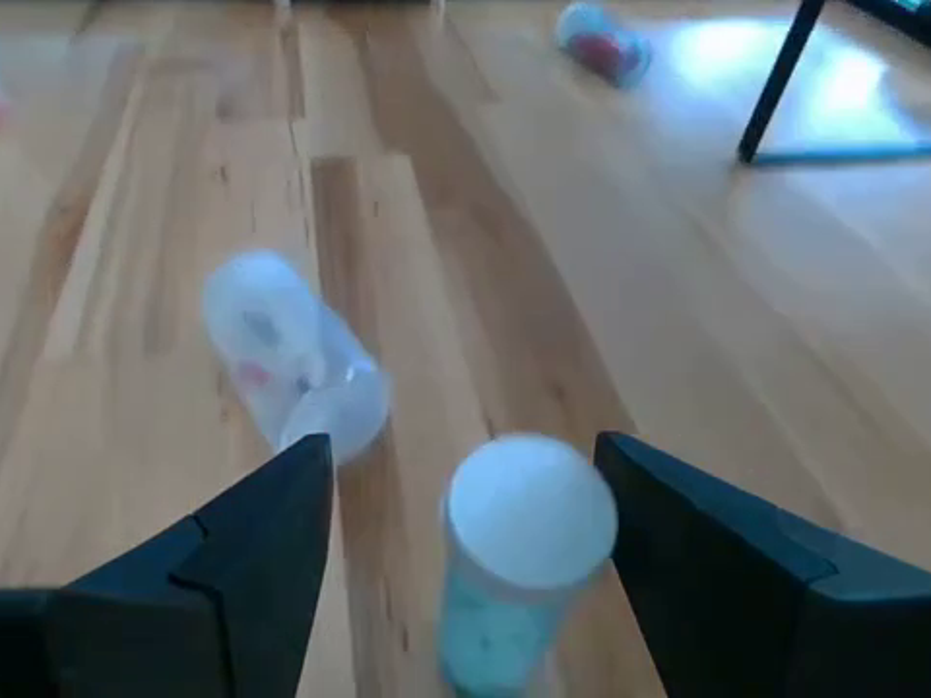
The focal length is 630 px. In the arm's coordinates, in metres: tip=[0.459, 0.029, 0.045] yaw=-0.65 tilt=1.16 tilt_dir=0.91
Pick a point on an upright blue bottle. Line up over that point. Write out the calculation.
Upright blue bottle: at (518, 553)
Going straight down, the gripper lands at: (474, 456)
Gap right in the image ≈ 0.005 m
Gap up in the image ≈ -0.020 m
Image right, in the arm's axes = (cos(yaw), sin(yaw)) = (cos(-0.65), sin(-0.65)) = (0.796, -0.605)
Image up, in the arm's axes = (-sin(yaw), cos(yaw)) = (0.605, 0.796)
Move = gap right × image right + gap up × image up = 0.005 × (0.796, -0.605) + (-0.020) × (0.605, 0.796) = (-0.008, -0.019) m
Goal = tip + move = (0.459, 0.029) + (-0.008, -0.019) = (0.451, 0.010) m
Length of the move = √((-0.008)² + (-0.019)²) = 0.021 m
Lined up before moving (within 0.02 m)? 0.021 ≥ 0.02, so no
